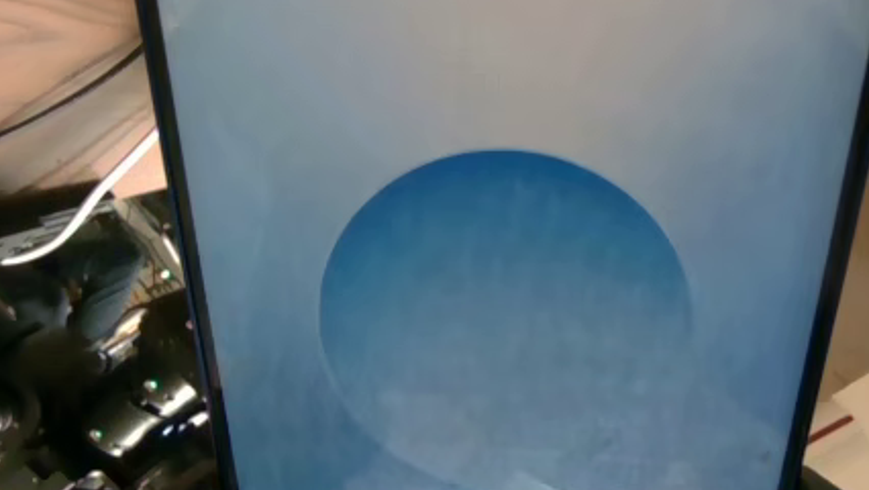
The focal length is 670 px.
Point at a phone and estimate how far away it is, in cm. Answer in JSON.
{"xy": [521, 99], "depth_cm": 7.2}
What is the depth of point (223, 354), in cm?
8.4
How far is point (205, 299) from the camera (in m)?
0.081
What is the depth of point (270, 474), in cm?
9.0
